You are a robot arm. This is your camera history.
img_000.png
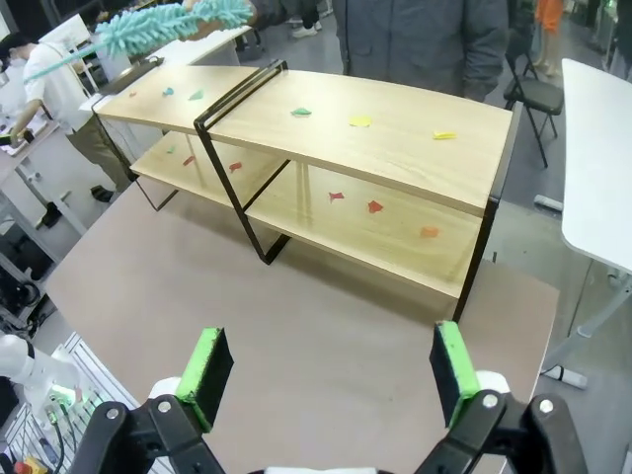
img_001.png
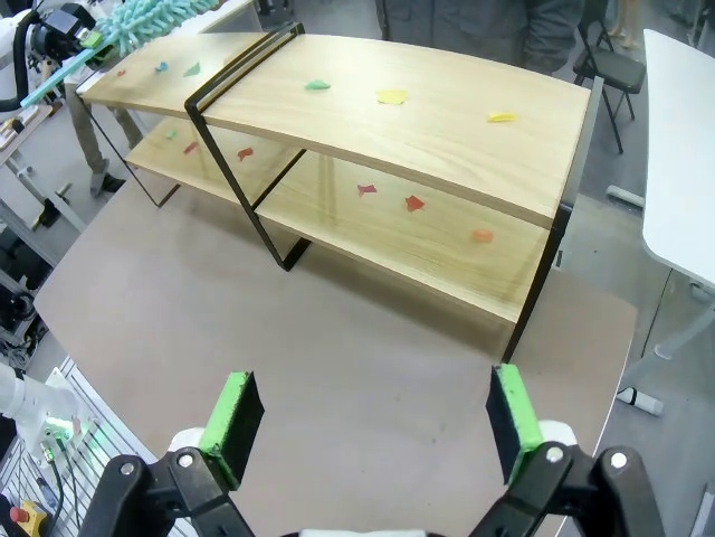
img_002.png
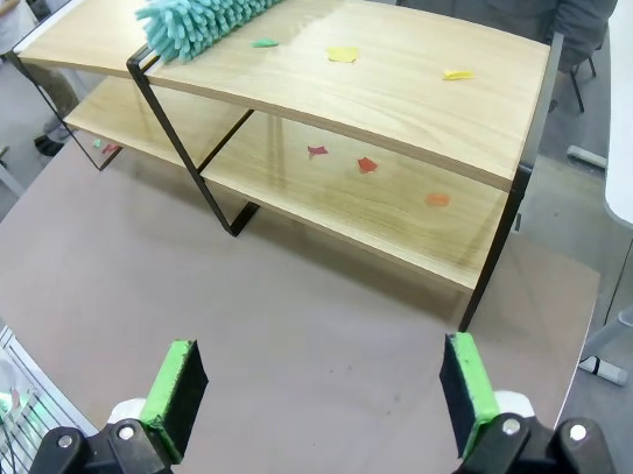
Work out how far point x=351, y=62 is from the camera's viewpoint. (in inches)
Looks like 14.6 inches.
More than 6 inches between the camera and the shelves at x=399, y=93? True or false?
True
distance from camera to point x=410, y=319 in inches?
22.9 inches or so.
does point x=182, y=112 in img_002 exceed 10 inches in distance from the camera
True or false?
True
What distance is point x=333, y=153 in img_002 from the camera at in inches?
It's about 21.8 inches away.
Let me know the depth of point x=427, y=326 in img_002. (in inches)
Depth: 22.6 inches.
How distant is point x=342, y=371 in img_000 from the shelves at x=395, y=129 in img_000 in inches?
The distance is about 15.9 inches.
